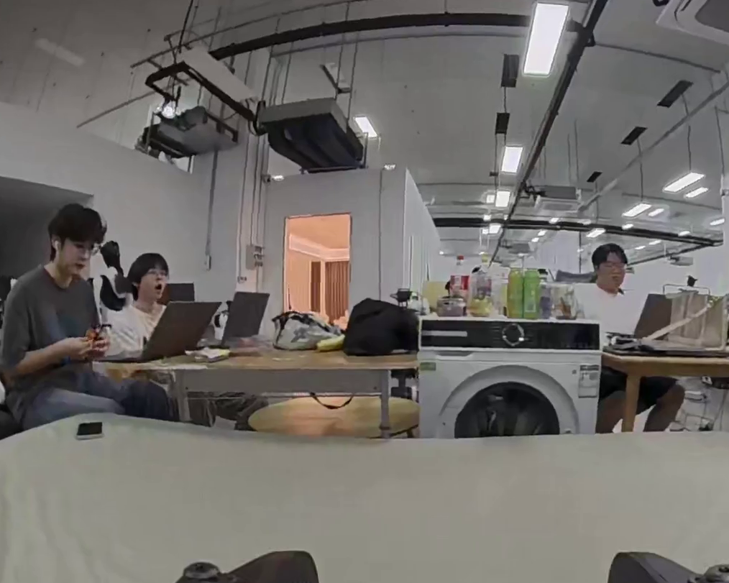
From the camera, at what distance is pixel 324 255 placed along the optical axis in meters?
6.94

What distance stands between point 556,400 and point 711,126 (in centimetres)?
713.0

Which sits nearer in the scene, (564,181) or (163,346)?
(163,346)

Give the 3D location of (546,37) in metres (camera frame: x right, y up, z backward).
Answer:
(1.477, 2.455, -3.128)

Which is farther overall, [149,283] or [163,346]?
[149,283]

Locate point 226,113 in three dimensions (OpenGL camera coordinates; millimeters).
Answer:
(-2194, 2765, -5887)

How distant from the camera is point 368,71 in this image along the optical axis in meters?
6.67

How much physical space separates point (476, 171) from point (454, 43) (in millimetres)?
2640

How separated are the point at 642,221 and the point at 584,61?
3657 mm

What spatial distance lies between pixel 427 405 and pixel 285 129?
16.475 feet

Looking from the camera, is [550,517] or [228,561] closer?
[228,561]

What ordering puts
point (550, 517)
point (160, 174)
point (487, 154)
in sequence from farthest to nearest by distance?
1. point (487, 154)
2. point (160, 174)
3. point (550, 517)

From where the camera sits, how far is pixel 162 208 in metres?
5.55

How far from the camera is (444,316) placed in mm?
1261

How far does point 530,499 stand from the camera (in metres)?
0.54

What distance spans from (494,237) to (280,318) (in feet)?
23.13

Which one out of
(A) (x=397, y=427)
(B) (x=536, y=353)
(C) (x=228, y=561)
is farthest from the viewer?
(A) (x=397, y=427)

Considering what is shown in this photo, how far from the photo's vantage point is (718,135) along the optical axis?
4.79 metres

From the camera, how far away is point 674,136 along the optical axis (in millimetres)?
5861

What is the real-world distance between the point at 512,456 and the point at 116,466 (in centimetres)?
84.1

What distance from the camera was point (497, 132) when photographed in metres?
7.25

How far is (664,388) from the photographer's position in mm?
1625

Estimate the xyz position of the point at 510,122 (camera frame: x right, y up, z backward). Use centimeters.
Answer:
(258.9, 335.6, -720.2)
